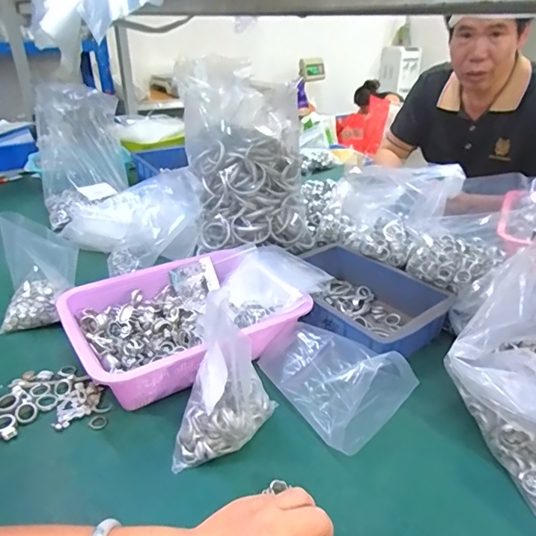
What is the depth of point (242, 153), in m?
0.71
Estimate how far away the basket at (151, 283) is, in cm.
62.4
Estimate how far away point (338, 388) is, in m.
0.50
